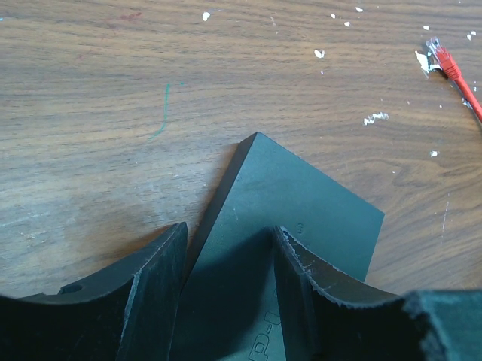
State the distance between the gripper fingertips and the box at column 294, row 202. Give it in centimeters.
3.8 cm.
